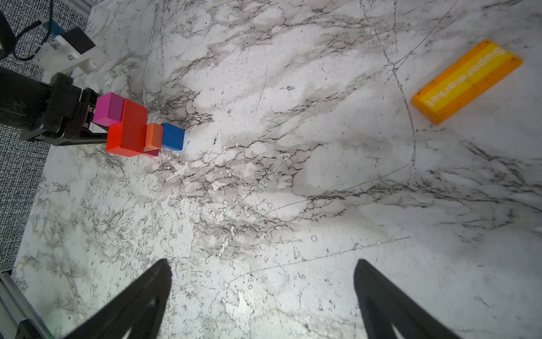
Question: Looking at this image, is the gripper to the left of the blue cube located at 174,134? True or false?
Answer: false

Question: Where the orange block located at 155,130 currently is, that's where the blue cube located at 174,134 should go; what's the move in the camera's left/right, up/down and forward/back directions? Use centimetres. No need to be exact.
Answer: left: 1 centimeter, up: 0 centimeters and back: 2 centimeters

Question: Does the distance from the fingertips to the magenta block located at 110,102, in a straight line, come to at most 52 centimeters? True or false?
Answer: true

Question: hey, quick one: which side does the red block located at 125,144 need to scoot toward to be centred horizontally in the picture?
Answer: right

